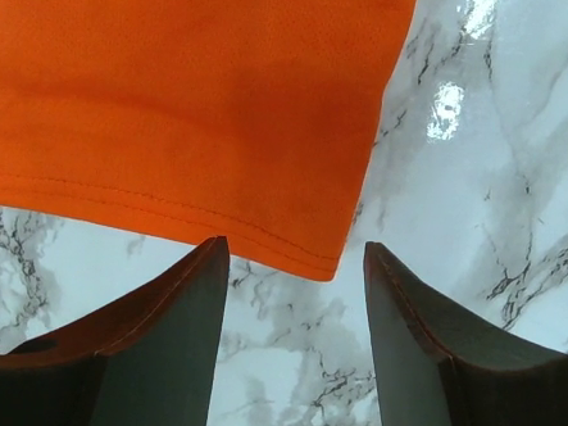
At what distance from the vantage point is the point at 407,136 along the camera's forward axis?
0.173 m

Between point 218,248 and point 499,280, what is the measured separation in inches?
5.01

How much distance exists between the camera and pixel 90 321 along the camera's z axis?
9.1 cm

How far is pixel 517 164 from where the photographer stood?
0.573 feet

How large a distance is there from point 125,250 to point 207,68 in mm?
95

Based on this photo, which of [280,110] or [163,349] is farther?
[280,110]

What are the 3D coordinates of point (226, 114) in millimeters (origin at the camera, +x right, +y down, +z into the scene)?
(-19, -33, 170)

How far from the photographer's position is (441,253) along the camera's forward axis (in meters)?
0.201

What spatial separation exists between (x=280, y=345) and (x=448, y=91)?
0.142m

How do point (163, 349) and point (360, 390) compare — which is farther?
point (360, 390)

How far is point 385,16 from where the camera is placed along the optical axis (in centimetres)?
14.7

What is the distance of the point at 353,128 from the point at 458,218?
5.7 centimetres

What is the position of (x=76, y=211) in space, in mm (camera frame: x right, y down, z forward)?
(-81, -1, 200)

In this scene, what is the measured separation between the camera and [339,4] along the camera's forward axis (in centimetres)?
14.6

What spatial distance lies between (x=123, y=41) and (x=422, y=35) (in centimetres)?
9.4

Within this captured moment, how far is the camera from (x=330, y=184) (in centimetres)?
18.2

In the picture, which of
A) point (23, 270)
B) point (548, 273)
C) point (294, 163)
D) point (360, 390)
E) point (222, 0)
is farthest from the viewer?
point (360, 390)

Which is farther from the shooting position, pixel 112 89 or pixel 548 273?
pixel 548 273

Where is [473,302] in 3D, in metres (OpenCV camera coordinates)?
(0.082, 0.038, 0.214)

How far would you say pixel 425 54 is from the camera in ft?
0.513

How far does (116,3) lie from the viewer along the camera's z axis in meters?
0.154

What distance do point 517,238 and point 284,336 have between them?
113mm

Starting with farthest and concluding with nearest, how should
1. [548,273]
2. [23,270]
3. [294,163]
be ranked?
[23,270]
[548,273]
[294,163]
